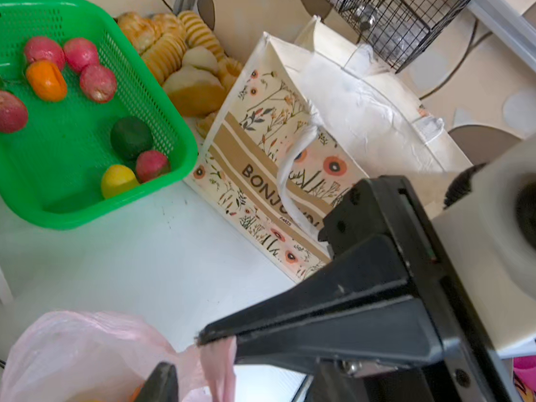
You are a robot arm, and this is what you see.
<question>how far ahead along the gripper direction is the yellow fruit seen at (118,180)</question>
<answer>Estimated 38.2 centimeters.</answer>
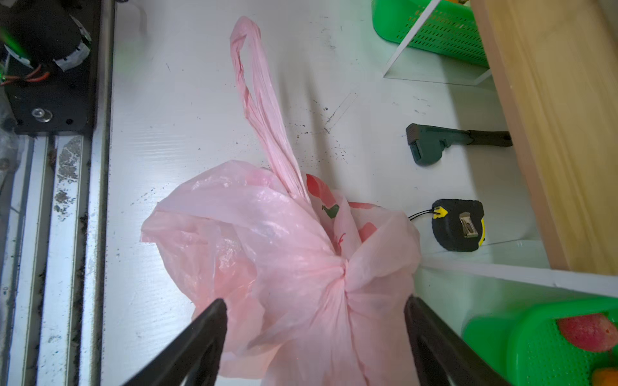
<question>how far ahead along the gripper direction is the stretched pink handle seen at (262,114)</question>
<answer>Estimated 9.3 centimeters.</answer>
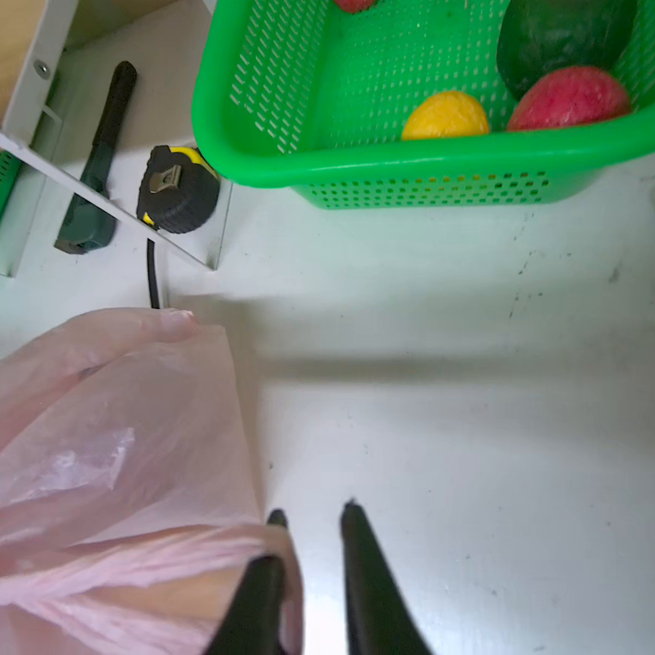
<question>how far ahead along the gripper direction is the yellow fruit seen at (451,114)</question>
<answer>Estimated 16.6 centimeters.</answer>
